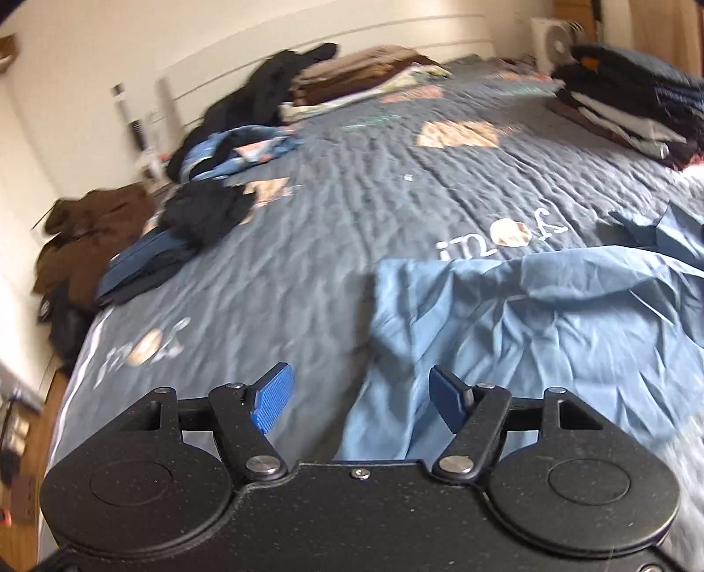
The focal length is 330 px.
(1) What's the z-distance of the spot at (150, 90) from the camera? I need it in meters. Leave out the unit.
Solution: 1.264
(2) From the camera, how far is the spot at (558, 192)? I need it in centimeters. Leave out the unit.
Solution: 44.4
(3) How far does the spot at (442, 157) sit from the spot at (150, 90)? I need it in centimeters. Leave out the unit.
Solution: 166.7
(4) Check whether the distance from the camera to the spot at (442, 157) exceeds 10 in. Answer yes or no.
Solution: yes
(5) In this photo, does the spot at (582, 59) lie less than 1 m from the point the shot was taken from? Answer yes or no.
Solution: yes
